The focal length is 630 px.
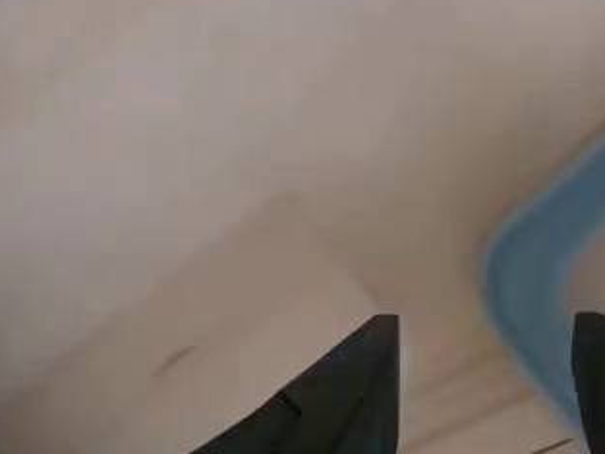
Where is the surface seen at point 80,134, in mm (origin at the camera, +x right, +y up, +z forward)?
(-44, 19, 138)

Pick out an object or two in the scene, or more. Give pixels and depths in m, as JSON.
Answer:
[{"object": "grey bar clamp", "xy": [573, 215], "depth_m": 0.117}]

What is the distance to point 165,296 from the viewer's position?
5.58 inches

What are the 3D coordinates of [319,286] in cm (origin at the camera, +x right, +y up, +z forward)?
(0.4, -1.3, 13.4)

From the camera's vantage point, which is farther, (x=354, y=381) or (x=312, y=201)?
(x=312, y=201)

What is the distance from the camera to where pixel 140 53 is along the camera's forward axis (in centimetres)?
13.2

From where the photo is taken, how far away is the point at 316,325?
136 millimetres

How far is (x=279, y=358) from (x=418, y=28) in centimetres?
7.5

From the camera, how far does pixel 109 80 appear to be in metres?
0.135

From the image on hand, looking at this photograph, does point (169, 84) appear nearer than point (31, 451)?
Yes

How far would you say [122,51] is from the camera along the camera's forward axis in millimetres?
133

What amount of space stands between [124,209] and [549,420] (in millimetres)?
101

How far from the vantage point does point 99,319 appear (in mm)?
146

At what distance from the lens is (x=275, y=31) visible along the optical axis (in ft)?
0.413

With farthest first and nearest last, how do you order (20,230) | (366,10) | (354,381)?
(20,230) > (366,10) > (354,381)

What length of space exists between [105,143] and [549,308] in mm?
97

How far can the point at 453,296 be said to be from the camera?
0.421 feet

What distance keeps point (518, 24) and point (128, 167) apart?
84 millimetres
